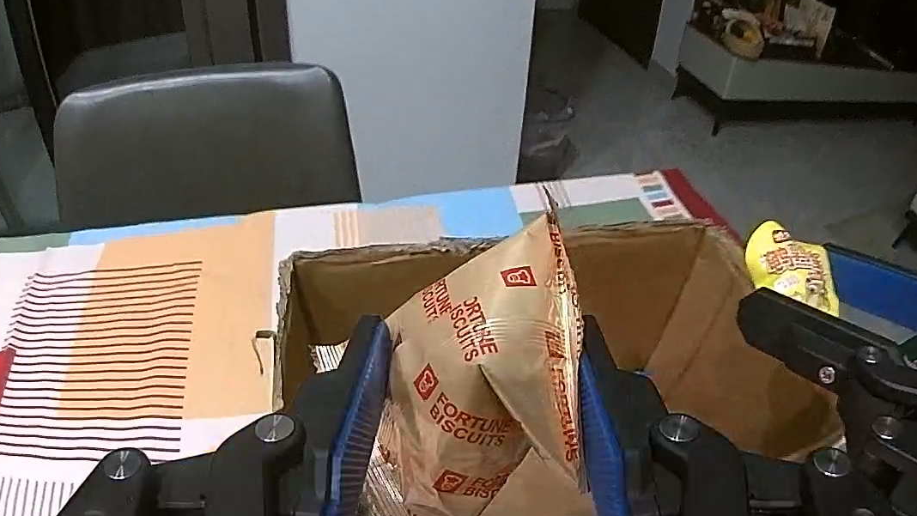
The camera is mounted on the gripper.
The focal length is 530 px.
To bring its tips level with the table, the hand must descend 21.9 cm.
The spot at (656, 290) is 10.0 cm above the table.
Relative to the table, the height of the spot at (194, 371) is 0.0 cm.
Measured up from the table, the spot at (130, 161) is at 3.0 cm.
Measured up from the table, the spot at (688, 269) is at 11.6 cm.
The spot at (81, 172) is 2.7 cm above the table.
